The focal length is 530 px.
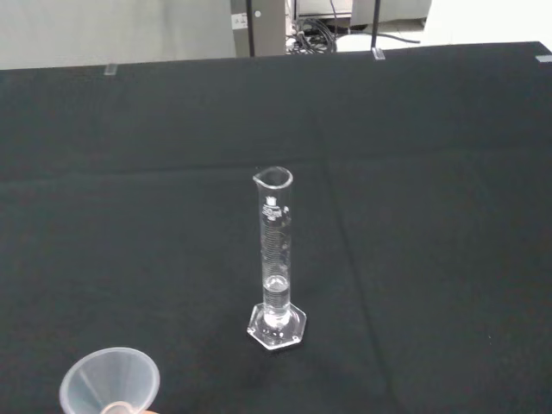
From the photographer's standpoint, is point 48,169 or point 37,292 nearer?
point 37,292

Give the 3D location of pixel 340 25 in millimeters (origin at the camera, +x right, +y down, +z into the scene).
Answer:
(305, -899, 2605)

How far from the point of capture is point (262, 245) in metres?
0.459

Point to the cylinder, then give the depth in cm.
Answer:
(274, 260), 46.5 cm

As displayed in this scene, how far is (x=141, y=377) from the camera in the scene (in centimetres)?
37.5

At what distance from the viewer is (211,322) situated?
1.805 ft

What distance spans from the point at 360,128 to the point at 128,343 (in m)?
0.476

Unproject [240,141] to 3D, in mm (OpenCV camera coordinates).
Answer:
(-58, -100, 796)

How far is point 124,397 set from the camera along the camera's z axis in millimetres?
381

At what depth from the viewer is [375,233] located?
64.6cm

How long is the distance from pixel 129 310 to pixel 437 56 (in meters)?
0.743

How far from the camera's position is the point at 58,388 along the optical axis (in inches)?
19.60

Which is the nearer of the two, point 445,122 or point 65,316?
point 65,316

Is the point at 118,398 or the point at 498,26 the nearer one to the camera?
the point at 118,398

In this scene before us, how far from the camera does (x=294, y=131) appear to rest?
32.12 inches

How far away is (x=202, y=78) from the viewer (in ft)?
3.096

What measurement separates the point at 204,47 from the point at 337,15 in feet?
2.662

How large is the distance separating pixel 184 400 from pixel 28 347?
0.173 metres
